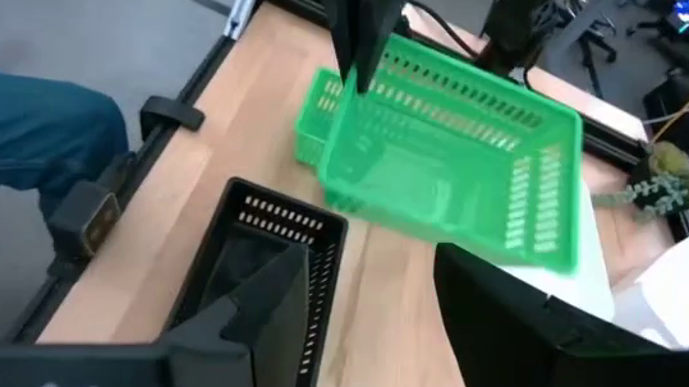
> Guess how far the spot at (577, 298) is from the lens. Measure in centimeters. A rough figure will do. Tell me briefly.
Along the camera's viewing axis, the spot at (577, 298) is 39 centimeters out.
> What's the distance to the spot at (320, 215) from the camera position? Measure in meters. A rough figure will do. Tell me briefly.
In this image, the depth of the spot at (320, 215) is roughly 0.37 meters.
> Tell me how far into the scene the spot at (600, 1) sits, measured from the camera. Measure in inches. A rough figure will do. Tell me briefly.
The range from the camera to the spot at (600, 1) is 89 inches.
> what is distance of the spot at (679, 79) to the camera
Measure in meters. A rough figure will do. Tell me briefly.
In camera coordinates, the spot at (679, 79) has a depth of 2.70 meters.
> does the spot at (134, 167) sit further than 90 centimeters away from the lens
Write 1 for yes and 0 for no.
0
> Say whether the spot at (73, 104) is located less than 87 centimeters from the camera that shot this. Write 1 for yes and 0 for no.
1
